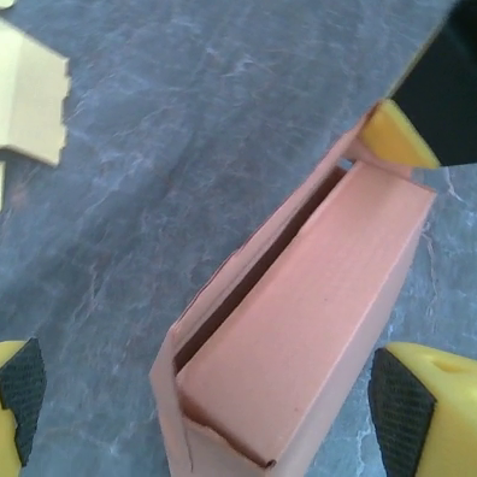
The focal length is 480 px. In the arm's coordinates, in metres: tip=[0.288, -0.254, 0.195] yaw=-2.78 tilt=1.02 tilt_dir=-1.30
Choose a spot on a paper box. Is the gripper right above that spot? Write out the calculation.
Paper box: at (257, 369)
Where the gripper would land: (180, 409)
Gap right in the image ≈ 0.025 m
Gap up in the image ≈ 0.012 m
Image right, in the arm's axes = (cos(yaw), sin(yaw)) = (cos(-2.78), sin(-2.78)) = (-0.935, -0.354)
Image up, in the arm's axes = (-sin(yaw), cos(yaw)) = (0.354, -0.935)
Move = gap right × image right + gap up × image up = 0.025 × (-0.935, -0.354) + 0.012 × (0.354, -0.935) = (-0.019, -0.020) m
Target = tip + move = (0.288, -0.254) + (-0.019, -0.020) = (0.269, -0.274) m
Length of the move = √((-0.019)² + (-0.020)²) = 0.028 m
Lined up (within 0.02 m)? 0.028 ≥ 0.02, so no
